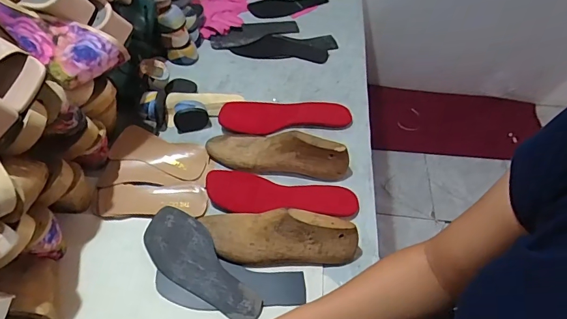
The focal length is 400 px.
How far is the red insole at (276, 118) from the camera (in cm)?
76.2
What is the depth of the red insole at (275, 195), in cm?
64.4
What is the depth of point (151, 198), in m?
0.630
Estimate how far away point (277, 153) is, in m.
0.640
